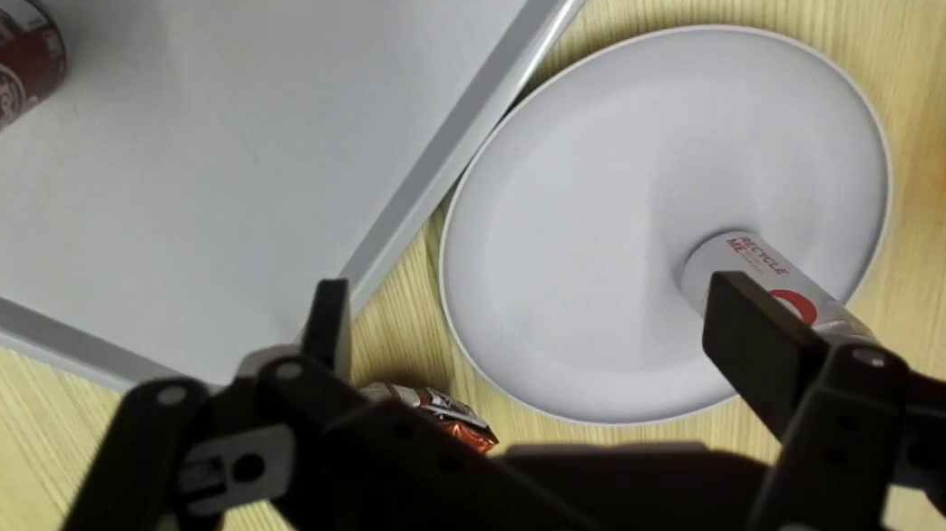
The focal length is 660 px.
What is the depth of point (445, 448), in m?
0.086
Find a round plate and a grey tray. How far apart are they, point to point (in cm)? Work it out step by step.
Round plate: at (698, 136), depth ≈ 37.0 cm
Grey tray: at (303, 63), depth ≈ 33.7 cm
Difference across the image ≈ 21.8 cm
Depth difference = 37.0 − 33.7 = 3.3 cm
Distance = √(difference across the image² + depth difference²) = √(21.8² + 3.3²) = 22.0 cm
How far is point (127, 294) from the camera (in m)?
0.393
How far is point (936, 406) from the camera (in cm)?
10.7
